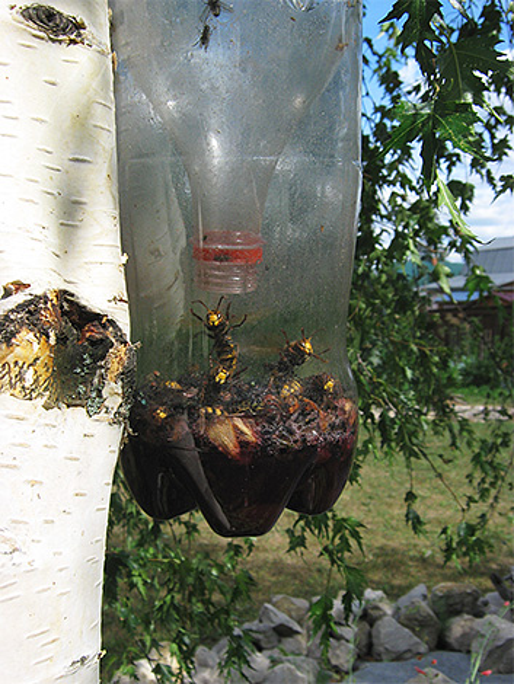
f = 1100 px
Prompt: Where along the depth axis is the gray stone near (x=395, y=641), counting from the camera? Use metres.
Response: Estimated at 3.80 metres.

